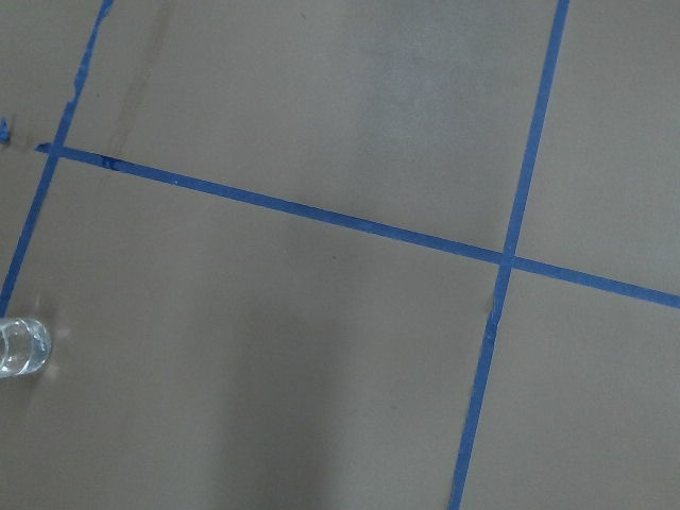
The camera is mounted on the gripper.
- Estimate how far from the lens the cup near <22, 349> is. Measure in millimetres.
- approximately 385 mm
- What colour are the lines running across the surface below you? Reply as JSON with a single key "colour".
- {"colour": "blue"}
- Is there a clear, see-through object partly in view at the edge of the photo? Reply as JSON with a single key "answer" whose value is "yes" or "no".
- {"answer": "yes"}
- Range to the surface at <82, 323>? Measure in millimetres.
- approximately 411 mm
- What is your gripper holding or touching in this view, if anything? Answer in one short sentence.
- My gripper isn't visible in this view, so I can't see it holding or touching anything.
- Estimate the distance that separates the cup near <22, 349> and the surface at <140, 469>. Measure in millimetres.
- approximately 133 mm
